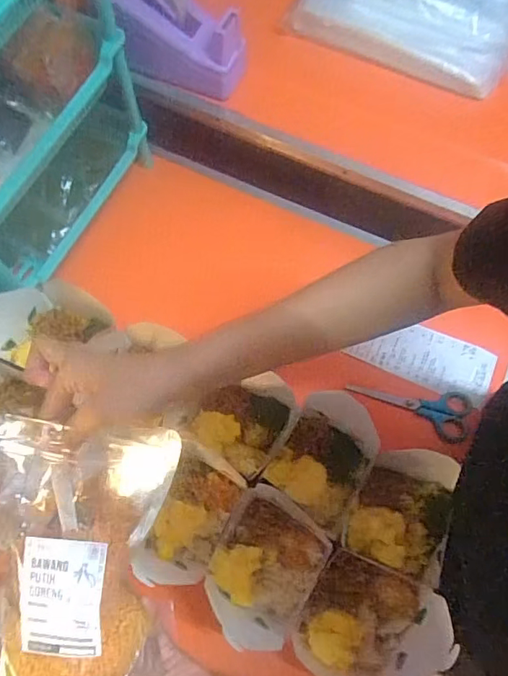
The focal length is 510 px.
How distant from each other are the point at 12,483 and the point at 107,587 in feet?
0.361

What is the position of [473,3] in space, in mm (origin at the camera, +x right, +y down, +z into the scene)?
(294, -444, 707)

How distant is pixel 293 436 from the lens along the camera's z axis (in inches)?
22.75

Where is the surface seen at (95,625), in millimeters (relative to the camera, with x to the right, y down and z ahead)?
(-117, 213, 365)

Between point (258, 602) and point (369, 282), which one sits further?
point (258, 602)

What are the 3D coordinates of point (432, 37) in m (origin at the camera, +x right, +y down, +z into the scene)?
(0.237, -0.397, 0.700)

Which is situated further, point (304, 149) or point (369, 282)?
point (304, 149)

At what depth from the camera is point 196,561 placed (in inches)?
21.46

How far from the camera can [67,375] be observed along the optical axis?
0.377 m

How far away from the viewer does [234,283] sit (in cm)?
74.7

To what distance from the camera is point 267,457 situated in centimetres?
57.8

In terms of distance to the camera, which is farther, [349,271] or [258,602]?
[258,602]

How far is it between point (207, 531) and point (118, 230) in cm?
41.8

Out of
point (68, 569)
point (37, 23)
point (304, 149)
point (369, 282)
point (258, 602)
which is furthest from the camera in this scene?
point (304, 149)

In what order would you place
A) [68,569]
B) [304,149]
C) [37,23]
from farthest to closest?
[304,149], [37,23], [68,569]

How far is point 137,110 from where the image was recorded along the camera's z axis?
687mm

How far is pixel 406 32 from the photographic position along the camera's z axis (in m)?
0.706

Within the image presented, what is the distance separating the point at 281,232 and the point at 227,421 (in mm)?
305

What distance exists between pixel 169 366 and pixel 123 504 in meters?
0.128

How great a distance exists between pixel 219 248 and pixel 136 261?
0.386ft

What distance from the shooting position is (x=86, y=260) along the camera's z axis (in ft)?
2.293

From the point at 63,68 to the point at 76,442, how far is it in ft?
1.374

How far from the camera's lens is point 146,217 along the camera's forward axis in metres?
0.724
